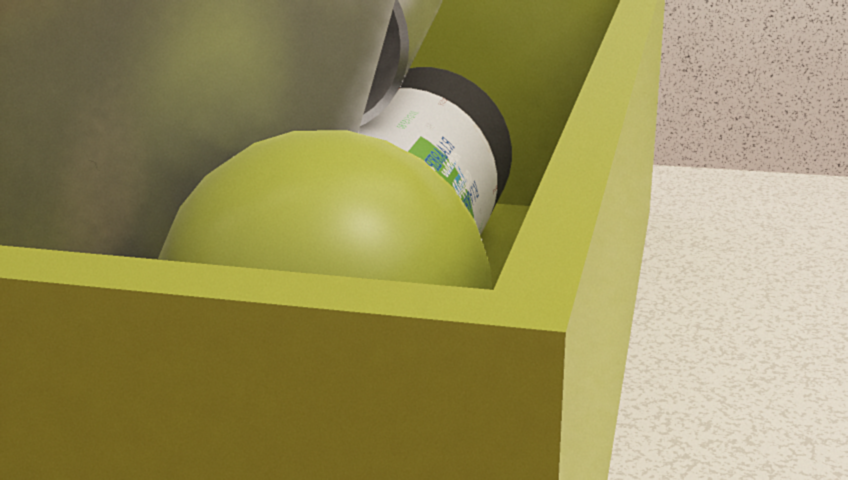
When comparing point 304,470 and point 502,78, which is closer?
point 304,470

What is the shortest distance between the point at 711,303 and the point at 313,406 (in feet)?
1.050

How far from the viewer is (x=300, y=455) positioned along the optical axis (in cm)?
19.7

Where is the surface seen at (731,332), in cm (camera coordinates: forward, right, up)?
(45.9, 11.7, -3.5)

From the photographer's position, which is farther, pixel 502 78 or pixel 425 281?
pixel 502 78

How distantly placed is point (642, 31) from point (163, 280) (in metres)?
0.236

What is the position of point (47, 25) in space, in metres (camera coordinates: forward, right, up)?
(0.254, -0.079, 0.045)

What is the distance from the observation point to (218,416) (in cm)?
19.8

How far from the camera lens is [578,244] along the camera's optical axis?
212 mm

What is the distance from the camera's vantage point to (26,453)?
0.209 m

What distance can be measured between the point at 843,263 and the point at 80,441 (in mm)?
400

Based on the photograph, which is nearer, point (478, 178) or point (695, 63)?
point (478, 178)

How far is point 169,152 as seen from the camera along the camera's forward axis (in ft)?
0.922

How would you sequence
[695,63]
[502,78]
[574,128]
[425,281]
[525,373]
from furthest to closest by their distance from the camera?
[695,63] → [502,78] → [574,128] → [425,281] → [525,373]

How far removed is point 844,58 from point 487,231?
1.283 ft

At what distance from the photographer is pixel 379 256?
0.248 meters

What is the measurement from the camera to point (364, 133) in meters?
0.427

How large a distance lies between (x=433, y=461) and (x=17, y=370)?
0.072 m

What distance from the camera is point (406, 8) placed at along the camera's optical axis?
0.416 m

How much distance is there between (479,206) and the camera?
457 millimetres

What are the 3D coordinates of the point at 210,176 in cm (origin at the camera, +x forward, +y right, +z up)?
(27.0, -4.8, 1.4)

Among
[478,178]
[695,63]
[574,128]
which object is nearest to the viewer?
[574,128]

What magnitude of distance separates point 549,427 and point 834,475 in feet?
0.697
